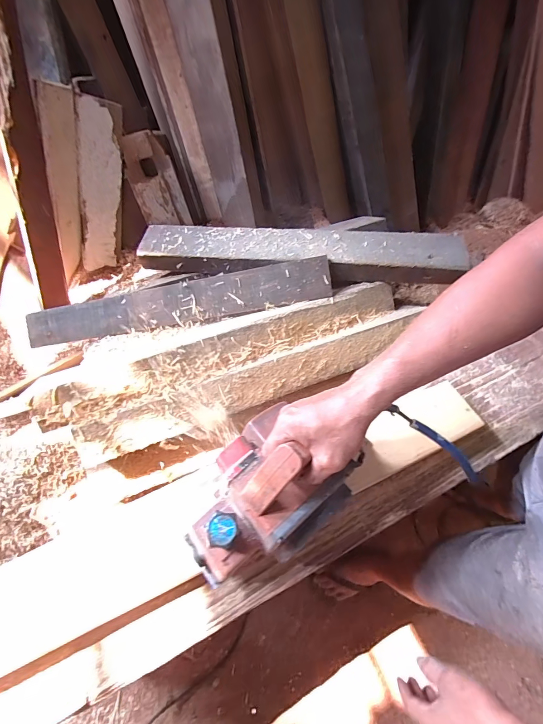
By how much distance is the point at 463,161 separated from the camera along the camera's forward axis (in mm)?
1277

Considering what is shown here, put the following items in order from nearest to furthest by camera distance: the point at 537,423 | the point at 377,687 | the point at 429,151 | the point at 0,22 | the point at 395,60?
the point at 537,423 → the point at 0,22 → the point at 377,687 → the point at 395,60 → the point at 429,151

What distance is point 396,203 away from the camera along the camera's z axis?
123.7 centimetres

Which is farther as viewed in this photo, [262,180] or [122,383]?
[262,180]

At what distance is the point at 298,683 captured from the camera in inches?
36.07

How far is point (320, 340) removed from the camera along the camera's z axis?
0.732 metres

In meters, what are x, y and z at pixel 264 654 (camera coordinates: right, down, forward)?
(-0.020, 0.814, 0.943)

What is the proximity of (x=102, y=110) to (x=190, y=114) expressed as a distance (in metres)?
0.215

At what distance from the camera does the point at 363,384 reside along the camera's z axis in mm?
357

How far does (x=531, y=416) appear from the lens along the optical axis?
589 mm

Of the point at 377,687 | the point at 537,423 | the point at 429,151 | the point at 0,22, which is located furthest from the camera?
the point at 429,151

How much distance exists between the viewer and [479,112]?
3.928ft

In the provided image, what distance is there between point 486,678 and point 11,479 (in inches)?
53.19

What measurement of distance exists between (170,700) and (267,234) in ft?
3.886

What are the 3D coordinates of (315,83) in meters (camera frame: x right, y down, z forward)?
(0.118, -0.743, 0.902)

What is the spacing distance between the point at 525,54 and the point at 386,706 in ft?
6.460

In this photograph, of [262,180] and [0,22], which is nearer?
[0,22]

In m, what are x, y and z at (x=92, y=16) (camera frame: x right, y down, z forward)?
(-0.416, -0.805, 0.788)

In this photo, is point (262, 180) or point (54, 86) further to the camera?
point (262, 180)

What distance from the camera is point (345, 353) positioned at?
71.5cm

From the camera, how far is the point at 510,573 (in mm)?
501

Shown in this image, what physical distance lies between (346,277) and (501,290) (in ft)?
1.517

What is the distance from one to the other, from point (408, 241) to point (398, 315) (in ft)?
0.540
